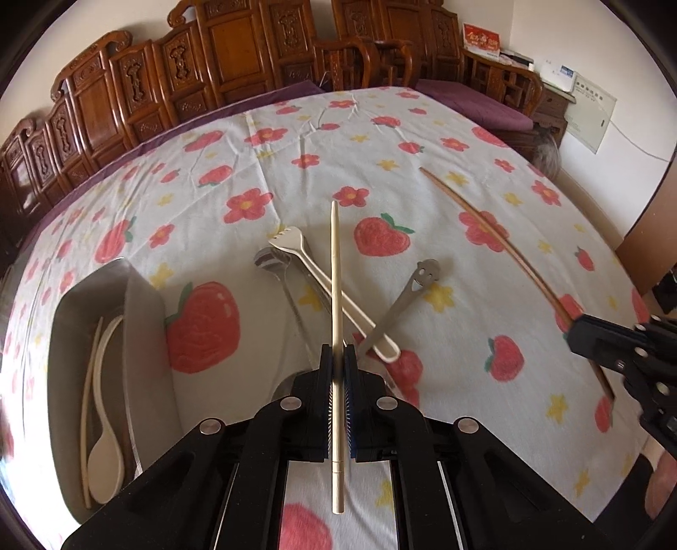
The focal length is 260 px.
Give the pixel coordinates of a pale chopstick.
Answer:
(335, 271)

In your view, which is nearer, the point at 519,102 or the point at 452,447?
the point at 452,447

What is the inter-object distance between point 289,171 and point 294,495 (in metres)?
0.31

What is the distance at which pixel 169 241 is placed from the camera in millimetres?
235

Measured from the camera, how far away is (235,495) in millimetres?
42

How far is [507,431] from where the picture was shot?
0.420ft

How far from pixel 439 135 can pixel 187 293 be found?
1.309ft

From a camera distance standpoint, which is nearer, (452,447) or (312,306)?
(452,447)

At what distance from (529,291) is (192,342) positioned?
282mm

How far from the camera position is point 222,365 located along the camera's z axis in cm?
16.5

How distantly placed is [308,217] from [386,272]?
9.2cm

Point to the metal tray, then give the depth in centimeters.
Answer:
[140, 296], 15.2 centimeters

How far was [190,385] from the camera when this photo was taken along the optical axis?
0.16 meters

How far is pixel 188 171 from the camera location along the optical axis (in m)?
0.32

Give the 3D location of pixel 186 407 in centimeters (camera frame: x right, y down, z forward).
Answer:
(-10.7, 8.5, 14.8)

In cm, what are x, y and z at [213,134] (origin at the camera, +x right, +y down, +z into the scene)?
(-23.2, -28.5, 38.3)

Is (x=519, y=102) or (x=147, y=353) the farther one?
(x=519, y=102)

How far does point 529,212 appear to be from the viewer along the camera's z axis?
236 mm

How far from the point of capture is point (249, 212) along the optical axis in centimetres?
24.7
